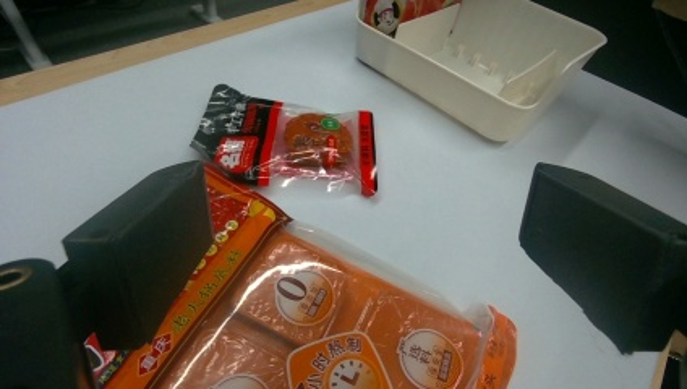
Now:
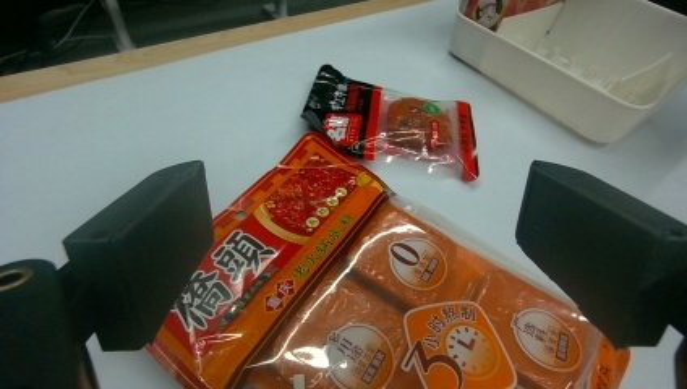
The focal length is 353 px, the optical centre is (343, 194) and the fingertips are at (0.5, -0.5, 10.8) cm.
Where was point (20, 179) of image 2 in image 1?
out of view
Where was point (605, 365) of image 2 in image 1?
[490, 374]
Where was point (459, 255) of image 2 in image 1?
[350, 281]
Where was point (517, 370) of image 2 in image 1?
out of view
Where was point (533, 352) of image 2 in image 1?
[416, 377]
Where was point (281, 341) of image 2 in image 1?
out of view
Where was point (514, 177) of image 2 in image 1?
[416, 186]
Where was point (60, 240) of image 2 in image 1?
out of view
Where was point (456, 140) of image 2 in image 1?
[355, 154]
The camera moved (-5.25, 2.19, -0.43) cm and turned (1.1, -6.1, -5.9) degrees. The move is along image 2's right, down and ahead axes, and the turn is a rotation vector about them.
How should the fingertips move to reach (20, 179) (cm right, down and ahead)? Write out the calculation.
Same point in image 1: out of view, so can't triangulate
Depth: about 24.2 cm
Right of the camera: about -22.4 cm
Down from the camera: about -1.1 cm
From the fingertips = (right, down, depth) - fingertips = (-22.4, -1.1, 24.2) - (0.5, -0.5, 10.8) = (-22.9, -0.6, 13.4) cm
Between the fingers? no
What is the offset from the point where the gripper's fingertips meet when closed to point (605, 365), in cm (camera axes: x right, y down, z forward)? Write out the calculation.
Same point in image 1: (490, 374)
Lens distortion: small
Without the rotation = (490, 374) rotated by (-1.1, 6.1, 5.9) degrees = (517, 409)
Parallax in x = 517 - 605 = -88 px
Pixels from centre = 517 - 343 = 174 px
Depth = (focal length * move right - pixels from centre * move ahead) / parallax = (353 * (-5.25) - 174 * (-0.43)) / (-88) = (-1853.25 - (-74.82)) / (-88) = -1778.43 / (-88) = 20.2 cm
Right of the camera: about 15.1 cm
Down from the camera: about 9.9 cm
From the fingertips = (right, down, depth) - fingertips = (15.1, 9.9, 20.2) - (0.5, -0.5, 10.8) = (14.6, 10.4, 9.4) cm
Between the fingers? no
